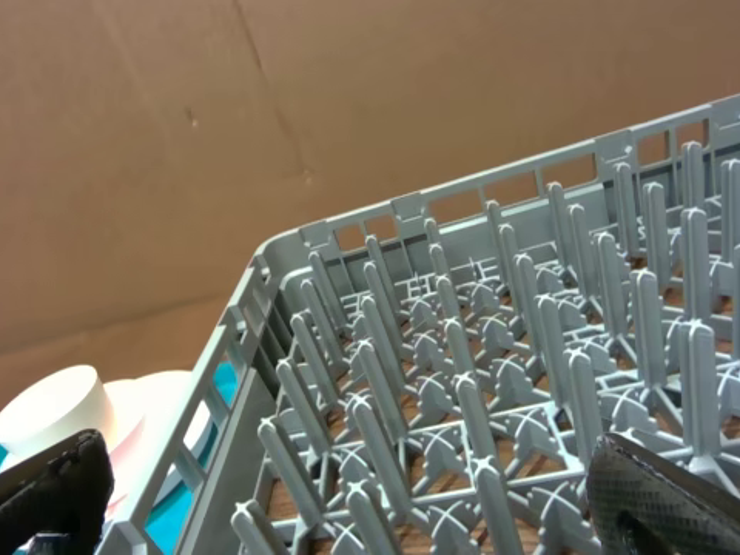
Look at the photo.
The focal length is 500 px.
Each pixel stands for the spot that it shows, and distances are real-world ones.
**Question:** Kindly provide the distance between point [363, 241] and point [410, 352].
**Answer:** around 14.1 cm

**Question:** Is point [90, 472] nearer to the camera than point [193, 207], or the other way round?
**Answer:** point [90, 472]

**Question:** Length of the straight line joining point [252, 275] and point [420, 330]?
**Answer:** around 15.3 cm

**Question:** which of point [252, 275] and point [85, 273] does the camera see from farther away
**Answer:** point [85, 273]

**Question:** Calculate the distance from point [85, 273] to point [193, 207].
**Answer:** around 21.2 cm

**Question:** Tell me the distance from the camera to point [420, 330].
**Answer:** around 43.2 cm

